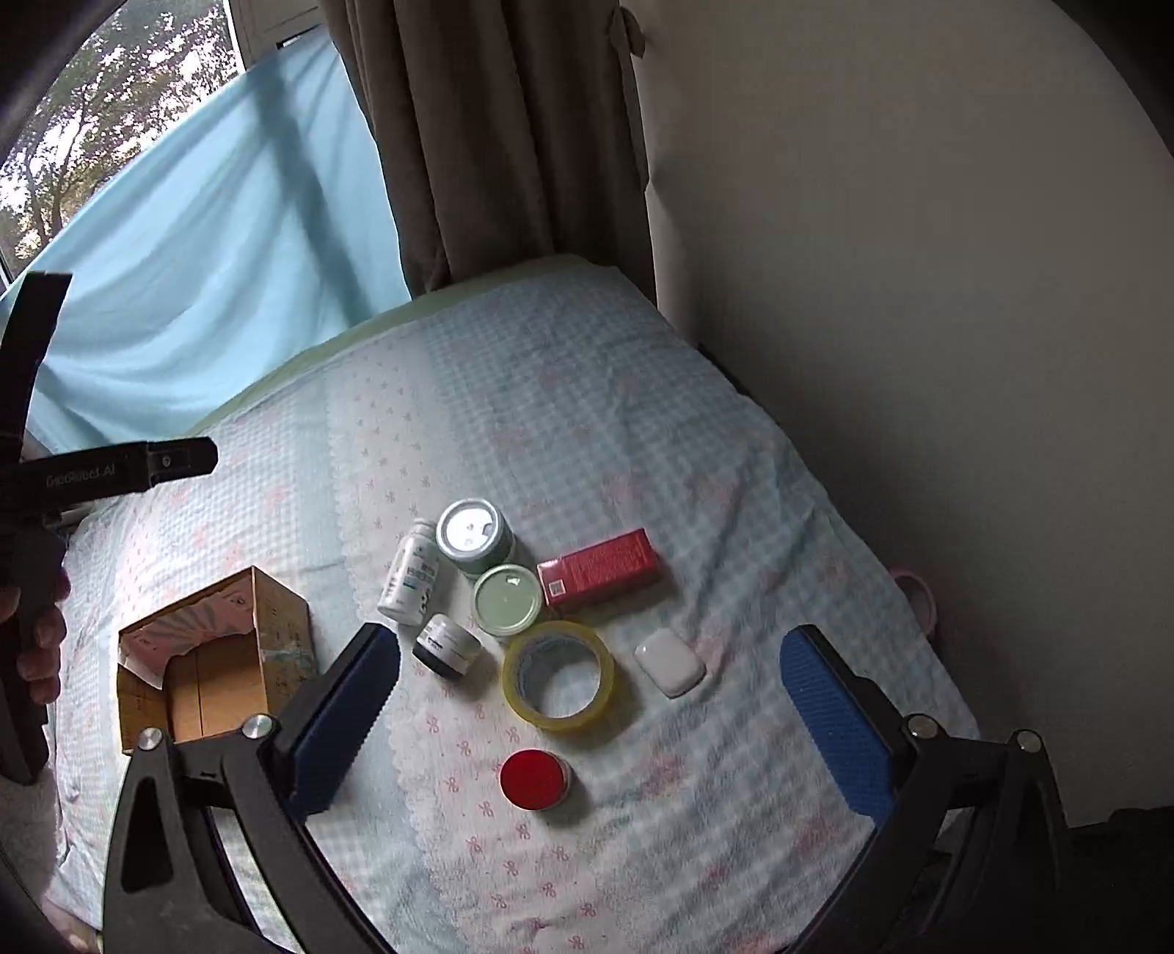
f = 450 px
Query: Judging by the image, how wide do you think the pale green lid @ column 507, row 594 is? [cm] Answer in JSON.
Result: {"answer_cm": 6.7}
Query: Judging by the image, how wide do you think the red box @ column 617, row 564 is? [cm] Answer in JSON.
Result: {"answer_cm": 4.8}
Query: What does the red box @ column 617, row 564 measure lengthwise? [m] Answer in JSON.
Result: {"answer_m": 0.105}
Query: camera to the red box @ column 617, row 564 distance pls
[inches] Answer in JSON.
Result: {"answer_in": 15.5}
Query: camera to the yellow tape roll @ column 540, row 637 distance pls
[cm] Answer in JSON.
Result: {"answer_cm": 37.7}
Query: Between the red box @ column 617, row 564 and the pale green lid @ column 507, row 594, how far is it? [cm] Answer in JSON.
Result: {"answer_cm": 10.2}
